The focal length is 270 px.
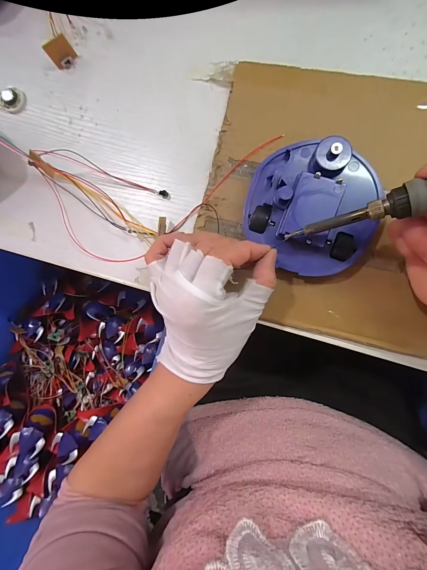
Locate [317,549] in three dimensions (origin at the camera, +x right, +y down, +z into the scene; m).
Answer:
(0.067, 0.169, 0.174)

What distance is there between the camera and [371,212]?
0.585 feet

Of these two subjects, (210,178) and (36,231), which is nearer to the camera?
(210,178)

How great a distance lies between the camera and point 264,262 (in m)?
0.20

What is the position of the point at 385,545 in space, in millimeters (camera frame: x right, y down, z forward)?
(114, 172, 180)

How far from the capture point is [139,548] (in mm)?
222

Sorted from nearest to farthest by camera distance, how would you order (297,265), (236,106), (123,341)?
(297,265)
(236,106)
(123,341)

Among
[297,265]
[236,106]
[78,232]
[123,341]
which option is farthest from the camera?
[123,341]

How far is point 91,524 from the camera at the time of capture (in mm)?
222

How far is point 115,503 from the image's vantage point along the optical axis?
0.804 feet

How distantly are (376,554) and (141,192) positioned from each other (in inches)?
13.19

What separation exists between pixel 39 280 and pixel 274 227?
0.58 m

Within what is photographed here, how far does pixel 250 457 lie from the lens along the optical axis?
0.28 m

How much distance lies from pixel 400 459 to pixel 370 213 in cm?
27.9

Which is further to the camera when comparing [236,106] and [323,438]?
[323,438]

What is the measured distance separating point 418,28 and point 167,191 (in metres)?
0.26

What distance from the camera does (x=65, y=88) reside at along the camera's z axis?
28.6cm

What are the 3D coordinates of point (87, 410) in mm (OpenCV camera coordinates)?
(-272, 270, 585)

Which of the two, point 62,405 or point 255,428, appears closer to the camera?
point 255,428

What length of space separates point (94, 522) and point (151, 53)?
17.06 inches

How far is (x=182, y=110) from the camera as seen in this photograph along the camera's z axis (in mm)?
268

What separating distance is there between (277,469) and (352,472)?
7.2cm

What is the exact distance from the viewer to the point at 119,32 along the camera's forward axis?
0.28m
